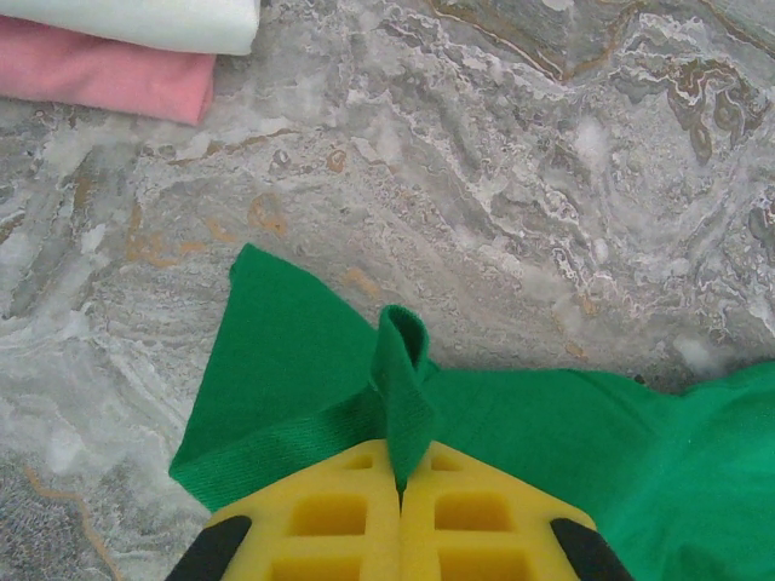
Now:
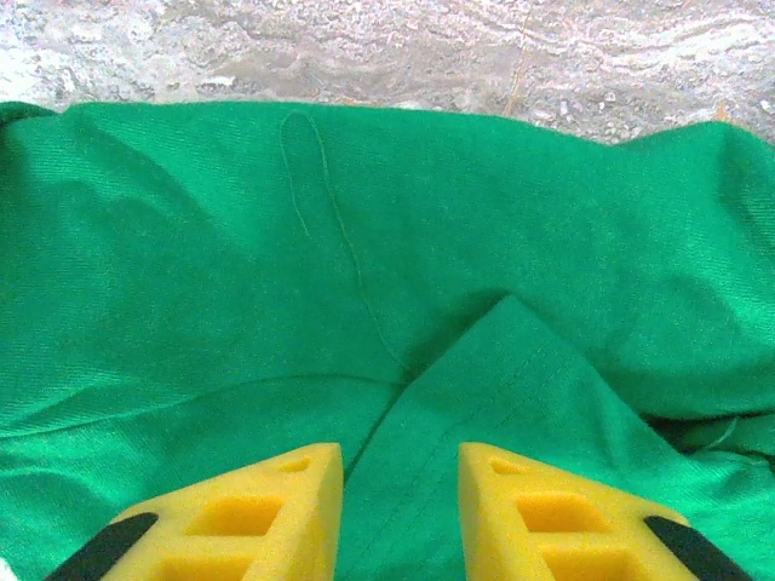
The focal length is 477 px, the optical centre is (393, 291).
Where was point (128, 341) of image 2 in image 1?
out of view
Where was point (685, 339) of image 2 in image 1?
out of view
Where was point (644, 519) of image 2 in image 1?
on the gripper
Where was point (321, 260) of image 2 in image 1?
out of view
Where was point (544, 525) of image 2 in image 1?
on the gripper
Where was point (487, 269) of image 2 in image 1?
out of view
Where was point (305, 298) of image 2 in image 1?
out of view
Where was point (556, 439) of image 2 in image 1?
out of view
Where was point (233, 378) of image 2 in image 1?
out of view
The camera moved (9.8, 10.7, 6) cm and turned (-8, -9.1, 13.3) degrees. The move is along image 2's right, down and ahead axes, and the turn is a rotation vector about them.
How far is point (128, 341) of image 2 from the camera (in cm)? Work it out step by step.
Match in image 1: out of view, so can't triangulate
Depth by eye ≈ 12.3 cm
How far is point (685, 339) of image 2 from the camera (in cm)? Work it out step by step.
Match in image 1: out of view, so can't triangulate
Depth by eye ≈ 12.0 cm
